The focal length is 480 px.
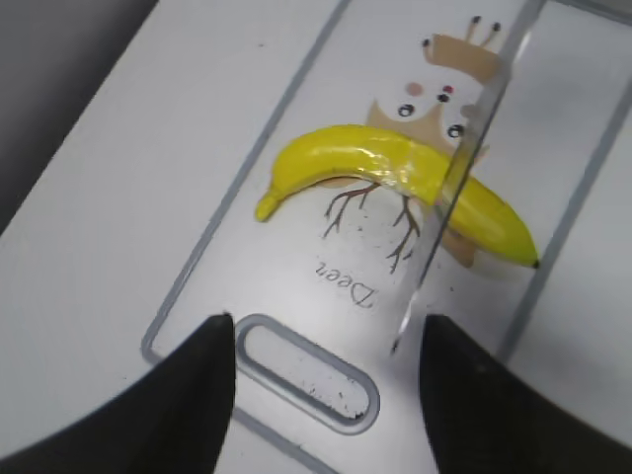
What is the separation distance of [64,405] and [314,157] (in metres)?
0.259

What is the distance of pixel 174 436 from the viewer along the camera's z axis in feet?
0.252

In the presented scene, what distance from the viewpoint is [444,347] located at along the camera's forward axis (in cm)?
10.0

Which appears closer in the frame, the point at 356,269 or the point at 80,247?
the point at 356,269

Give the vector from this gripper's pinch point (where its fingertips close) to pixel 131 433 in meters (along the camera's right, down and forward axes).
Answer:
(-0.029, -0.002, -0.050)

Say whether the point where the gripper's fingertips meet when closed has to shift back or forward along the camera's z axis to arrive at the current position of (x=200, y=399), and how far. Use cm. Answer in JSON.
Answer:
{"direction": "back", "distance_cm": 2.9}

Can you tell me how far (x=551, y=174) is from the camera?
0.326 metres

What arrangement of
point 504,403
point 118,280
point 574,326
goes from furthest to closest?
1. point 118,280
2. point 574,326
3. point 504,403

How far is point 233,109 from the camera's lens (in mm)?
383

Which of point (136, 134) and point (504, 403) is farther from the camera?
point (136, 134)

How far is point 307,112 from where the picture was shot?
366mm

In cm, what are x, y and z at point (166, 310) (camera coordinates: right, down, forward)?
(-11.1, 6.4, 35.3)

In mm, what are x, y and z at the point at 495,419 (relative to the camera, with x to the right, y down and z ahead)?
(27, 31, 76)

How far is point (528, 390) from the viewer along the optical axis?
0.085 meters

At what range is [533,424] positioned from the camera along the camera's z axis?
0.242 ft

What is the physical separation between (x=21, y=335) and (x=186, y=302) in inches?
5.47

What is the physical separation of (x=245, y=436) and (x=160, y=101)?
26.5 centimetres

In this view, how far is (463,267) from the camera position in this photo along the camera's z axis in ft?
1.057

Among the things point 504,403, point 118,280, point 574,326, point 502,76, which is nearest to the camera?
point 504,403

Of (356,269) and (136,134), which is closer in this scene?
(356,269)

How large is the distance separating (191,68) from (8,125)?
0.158 meters

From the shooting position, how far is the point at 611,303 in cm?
30.9

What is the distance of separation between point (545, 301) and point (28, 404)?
37.7cm

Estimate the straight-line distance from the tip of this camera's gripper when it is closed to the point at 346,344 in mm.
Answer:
213

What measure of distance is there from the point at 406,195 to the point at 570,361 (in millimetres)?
146

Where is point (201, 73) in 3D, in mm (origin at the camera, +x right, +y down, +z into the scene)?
(-95, -120, 394)

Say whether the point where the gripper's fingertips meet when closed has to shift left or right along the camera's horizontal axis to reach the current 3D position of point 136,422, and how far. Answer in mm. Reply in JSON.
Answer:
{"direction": "left", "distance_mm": 29}
